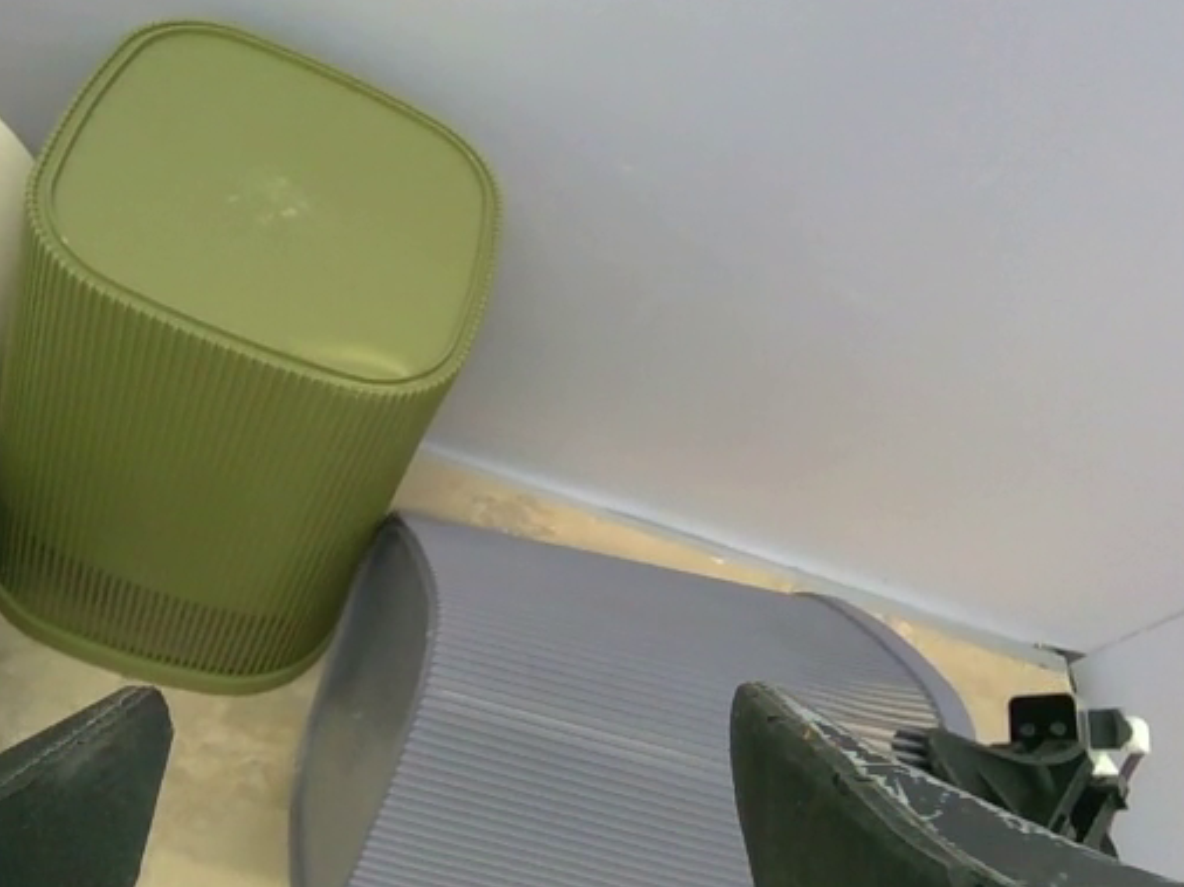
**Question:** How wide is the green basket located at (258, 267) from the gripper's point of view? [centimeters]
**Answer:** 18.1 cm

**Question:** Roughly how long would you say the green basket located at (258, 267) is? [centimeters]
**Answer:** 37.0 cm

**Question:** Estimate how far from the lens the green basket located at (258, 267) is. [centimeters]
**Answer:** 43.3 cm

